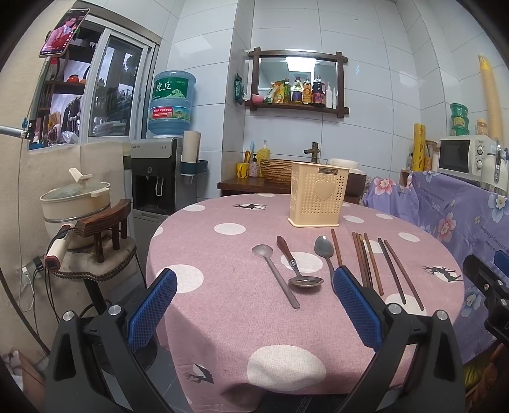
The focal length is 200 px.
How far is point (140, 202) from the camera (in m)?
1.00
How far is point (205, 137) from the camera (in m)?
1.08
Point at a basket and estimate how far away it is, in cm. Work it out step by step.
Pixel: (274, 169)
Edges: (274, 181), (276, 159)
Apparent size = sqrt((276 - 274)**2 + (181 - 159)**2) = 22 px
Physical size ~ 12.2 cm
Depth = focal length * physical size / apparent size = 200 * 12.2 / 22 = 110.9 cm
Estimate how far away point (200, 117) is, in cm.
105.2
